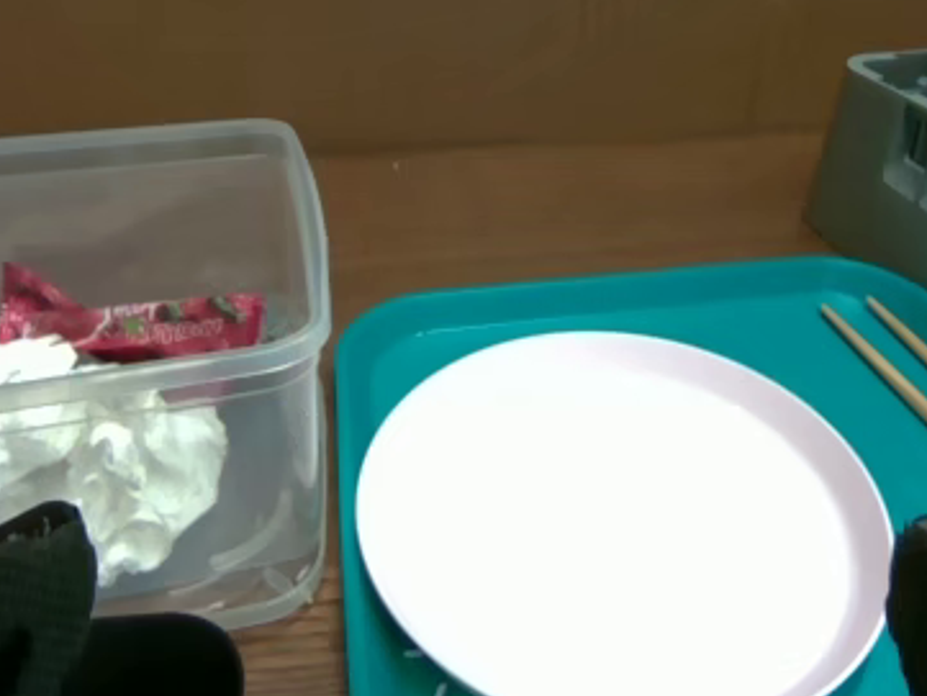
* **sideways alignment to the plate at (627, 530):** 4.8 centimeters to the right
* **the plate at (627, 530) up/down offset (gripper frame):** 15.1 centimeters down
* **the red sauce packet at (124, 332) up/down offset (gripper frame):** 10.7 centimeters down
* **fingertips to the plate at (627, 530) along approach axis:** 15.7 centimeters
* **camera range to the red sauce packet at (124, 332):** 34.2 centimeters
